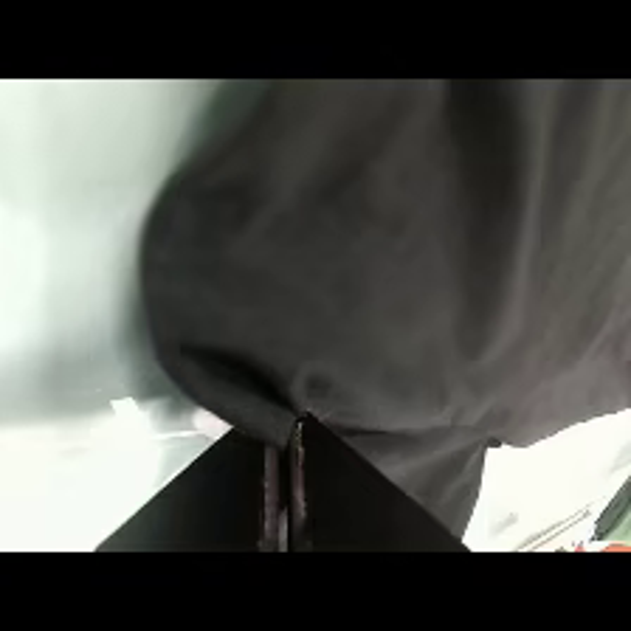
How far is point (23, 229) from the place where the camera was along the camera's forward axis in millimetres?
114

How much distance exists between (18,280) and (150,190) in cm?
2.9

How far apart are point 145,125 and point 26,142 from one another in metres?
0.021

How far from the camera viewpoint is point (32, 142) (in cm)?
10.7

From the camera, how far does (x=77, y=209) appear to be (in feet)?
0.388

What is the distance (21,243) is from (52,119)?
0.072 ft

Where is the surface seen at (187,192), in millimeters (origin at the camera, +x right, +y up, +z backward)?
(-20, 26, -130)

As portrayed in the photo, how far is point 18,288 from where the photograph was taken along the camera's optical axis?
119mm

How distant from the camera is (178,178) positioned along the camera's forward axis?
128 mm

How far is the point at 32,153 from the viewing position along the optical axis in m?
0.108

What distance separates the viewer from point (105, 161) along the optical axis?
117 millimetres

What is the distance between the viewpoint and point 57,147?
0.110 meters

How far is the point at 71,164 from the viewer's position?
11.3 cm

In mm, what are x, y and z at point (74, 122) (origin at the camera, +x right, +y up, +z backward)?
(-35, 33, -109)

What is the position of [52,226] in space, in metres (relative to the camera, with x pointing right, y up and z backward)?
(-0.042, 0.017, -0.117)
